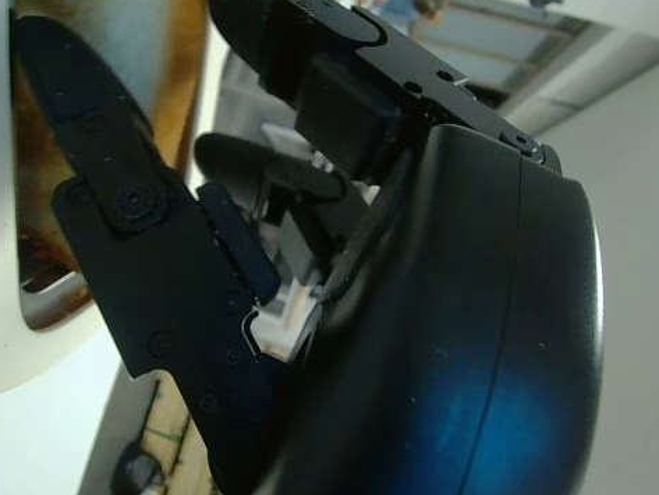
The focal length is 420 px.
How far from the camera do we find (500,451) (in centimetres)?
5.4

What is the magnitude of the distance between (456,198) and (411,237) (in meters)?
0.010

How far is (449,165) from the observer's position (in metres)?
0.068

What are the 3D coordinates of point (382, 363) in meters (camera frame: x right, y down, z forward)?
(0.007, 0.015, 0.056)

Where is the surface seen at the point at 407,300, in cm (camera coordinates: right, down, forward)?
(1.1, 0.7, 5.8)

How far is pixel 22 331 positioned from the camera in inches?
4.28

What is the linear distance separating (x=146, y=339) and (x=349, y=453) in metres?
0.038

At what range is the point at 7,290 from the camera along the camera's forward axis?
0.098m

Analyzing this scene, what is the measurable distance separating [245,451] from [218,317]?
0.070 feet

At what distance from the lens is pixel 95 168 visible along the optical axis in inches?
2.87

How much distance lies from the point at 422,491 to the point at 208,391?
0.116 ft

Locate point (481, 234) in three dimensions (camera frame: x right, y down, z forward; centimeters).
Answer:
(2.2, -0.2, 6.4)

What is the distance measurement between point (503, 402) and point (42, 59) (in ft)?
0.324

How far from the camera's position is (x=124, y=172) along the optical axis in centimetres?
7.4

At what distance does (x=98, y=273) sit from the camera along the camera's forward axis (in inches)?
2.76

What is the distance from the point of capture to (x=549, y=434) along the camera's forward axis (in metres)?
0.057

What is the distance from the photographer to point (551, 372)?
0.059 meters
